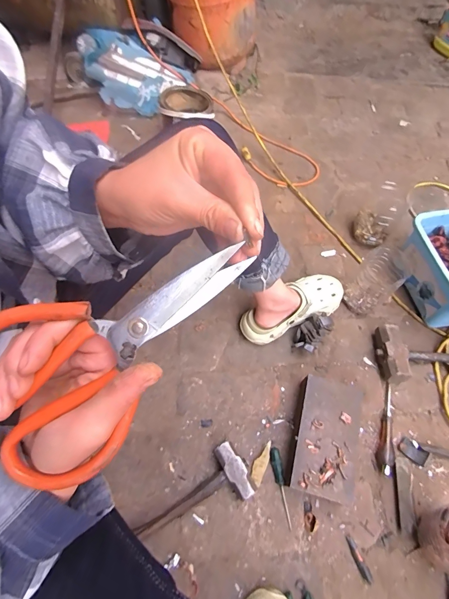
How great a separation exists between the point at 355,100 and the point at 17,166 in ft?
4.62

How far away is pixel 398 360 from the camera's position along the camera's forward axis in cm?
75.1

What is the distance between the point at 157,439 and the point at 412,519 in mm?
519

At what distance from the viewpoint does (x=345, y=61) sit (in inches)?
54.86

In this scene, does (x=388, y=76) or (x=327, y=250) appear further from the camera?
(x=388, y=76)

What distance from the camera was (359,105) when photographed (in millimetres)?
1293

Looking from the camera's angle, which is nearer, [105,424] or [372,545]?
[105,424]

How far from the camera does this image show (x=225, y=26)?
1132 millimetres

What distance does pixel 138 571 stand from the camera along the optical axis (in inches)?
11.02

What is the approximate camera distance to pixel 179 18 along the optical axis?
113.5 centimetres

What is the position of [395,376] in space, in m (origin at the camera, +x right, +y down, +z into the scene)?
(0.379, 0.171, 0.742)

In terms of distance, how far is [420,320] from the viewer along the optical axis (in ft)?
2.79

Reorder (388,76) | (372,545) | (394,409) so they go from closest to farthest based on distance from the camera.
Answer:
(372,545), (394,409), (388,76)

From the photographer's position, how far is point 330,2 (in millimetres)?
1448

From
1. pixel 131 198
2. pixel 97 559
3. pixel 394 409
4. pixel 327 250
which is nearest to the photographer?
pixel 131 198

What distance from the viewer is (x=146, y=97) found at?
1.12 m

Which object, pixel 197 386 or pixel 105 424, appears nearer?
pixel 105 424

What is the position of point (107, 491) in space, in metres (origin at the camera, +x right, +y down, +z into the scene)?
(-0.097, 0.159, 0.277)

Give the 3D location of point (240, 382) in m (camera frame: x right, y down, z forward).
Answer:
(0.036, 0.189, 0.765)

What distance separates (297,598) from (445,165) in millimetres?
1278

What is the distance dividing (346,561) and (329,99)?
1.46m

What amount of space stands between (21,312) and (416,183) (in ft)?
3.94

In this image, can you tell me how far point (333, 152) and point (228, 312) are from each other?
69.2 centimetres
